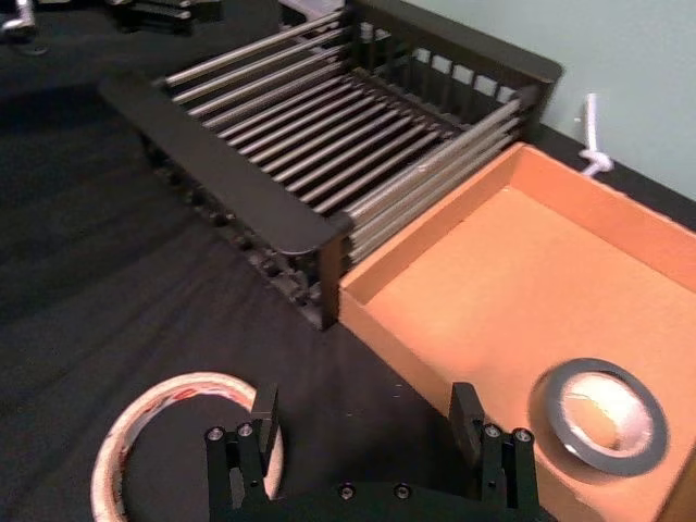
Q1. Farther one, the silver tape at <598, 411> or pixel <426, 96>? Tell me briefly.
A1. Pixel <426, 96>.

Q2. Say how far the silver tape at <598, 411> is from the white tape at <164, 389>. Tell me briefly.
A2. roughly 24.5 centimetres

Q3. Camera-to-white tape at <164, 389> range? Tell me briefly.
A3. It's 23.6 centimetres away.

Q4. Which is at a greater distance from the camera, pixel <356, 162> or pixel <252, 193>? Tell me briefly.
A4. Pixel <356, 162> is further.

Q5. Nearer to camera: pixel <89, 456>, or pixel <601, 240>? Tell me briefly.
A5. Pixel <89, 456> is the nearer one.

